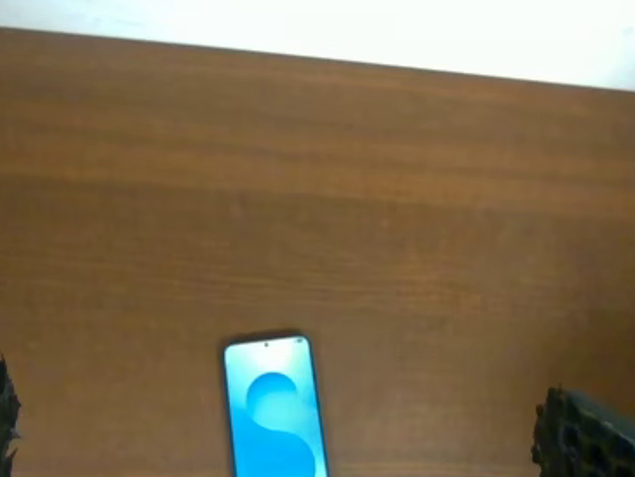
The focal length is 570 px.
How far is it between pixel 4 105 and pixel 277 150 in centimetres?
25.4

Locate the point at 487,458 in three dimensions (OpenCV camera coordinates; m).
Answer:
(0.145, 0.188, 0.499)

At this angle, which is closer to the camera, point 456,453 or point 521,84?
point 456,453

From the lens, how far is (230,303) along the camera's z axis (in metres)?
0.490

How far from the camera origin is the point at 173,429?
45.6 centimetres

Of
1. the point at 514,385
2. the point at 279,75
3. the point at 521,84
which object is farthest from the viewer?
the point at 521,84

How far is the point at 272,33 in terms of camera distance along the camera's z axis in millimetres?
530

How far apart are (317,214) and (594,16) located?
0.303 meters

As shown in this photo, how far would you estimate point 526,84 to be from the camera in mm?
606

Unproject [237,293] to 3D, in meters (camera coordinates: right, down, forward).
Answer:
(-0.071, 0.047, 0.493)

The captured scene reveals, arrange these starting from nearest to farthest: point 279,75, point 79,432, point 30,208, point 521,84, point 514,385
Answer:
point 79,432, point 30,208, point 514,385, point 279,75, point 521,84

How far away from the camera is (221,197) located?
51.2 centimetres

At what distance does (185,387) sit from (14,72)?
12.96 inches

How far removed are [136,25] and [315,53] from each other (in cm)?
17.5

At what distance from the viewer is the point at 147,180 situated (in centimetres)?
50.3

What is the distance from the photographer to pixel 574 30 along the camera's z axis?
1.720ft

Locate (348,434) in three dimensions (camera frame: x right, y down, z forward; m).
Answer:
(0.025, 0.164, 0.482)

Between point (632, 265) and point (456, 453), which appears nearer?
point (456, 453)

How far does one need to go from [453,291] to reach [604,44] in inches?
10.97

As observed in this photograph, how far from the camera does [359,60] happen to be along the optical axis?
0.574m

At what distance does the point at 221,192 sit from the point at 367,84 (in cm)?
18.8

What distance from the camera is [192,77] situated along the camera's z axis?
0.536 metres
